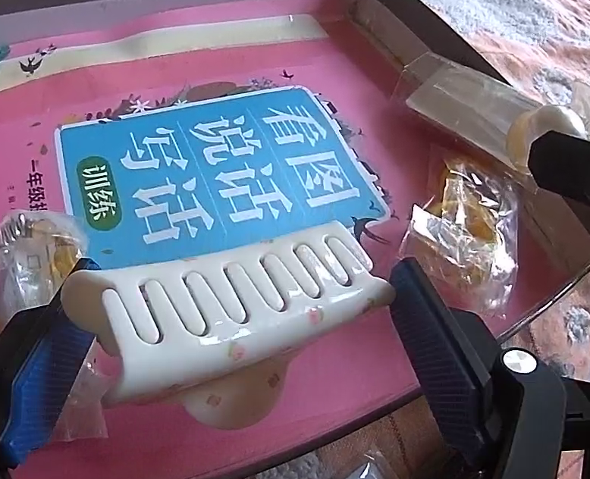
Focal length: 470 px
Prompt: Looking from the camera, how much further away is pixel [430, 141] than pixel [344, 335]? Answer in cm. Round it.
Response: ~7 cm

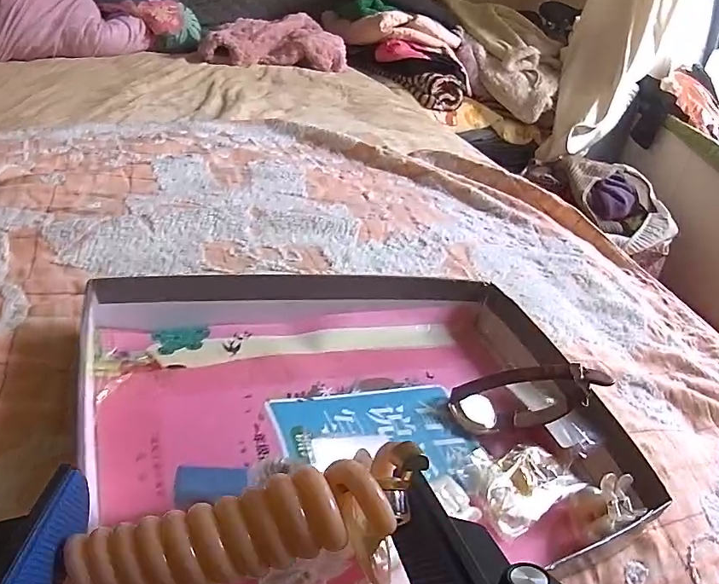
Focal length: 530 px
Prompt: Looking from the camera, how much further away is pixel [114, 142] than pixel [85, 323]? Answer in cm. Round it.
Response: ~34 cm

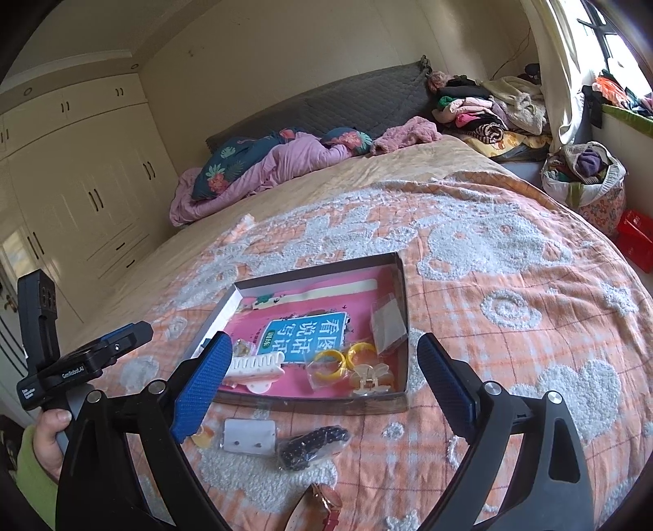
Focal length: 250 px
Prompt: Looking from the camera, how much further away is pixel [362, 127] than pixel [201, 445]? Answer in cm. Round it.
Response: ~151 cm

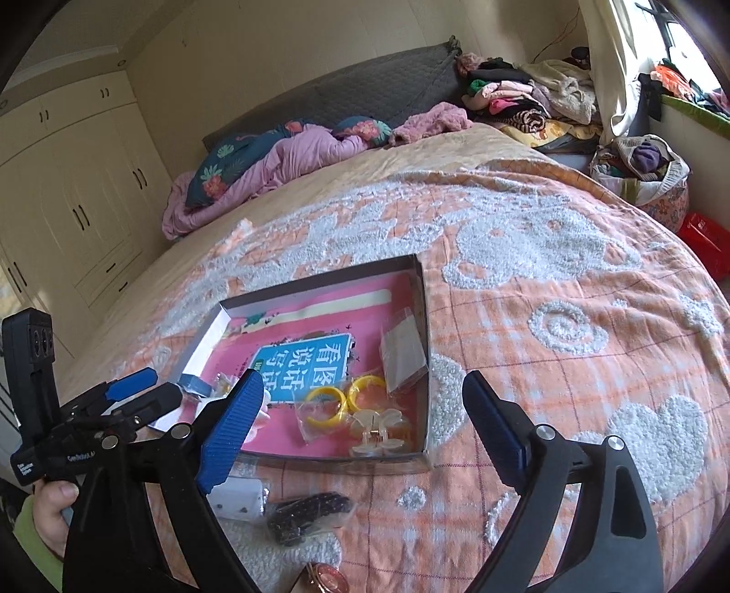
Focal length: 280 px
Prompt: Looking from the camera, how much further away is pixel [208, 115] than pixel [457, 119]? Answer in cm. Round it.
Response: ~75 cm

